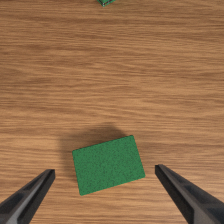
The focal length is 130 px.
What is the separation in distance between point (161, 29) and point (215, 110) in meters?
0.190

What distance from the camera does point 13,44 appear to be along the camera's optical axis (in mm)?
257

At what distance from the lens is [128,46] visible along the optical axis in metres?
0.271

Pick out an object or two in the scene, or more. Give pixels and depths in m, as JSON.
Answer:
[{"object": "sponge", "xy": [107, 165], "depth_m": 0.184}]

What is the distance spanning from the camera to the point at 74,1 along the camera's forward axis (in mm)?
294

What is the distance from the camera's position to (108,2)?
0.960 ft

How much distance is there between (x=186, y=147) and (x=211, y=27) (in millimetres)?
263

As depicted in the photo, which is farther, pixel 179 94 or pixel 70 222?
pixel 179 94

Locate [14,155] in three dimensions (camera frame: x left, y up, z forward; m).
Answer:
(0.154, -0.069, 0.206)

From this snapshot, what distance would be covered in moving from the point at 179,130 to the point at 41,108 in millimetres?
239

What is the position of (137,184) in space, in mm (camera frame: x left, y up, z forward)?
(-38, -110, 208)

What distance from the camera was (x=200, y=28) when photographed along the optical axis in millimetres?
294

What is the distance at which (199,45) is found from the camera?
28.2 cm

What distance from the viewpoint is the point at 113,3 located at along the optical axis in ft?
0.980

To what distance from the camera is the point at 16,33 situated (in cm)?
26.4

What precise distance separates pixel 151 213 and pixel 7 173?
223mm
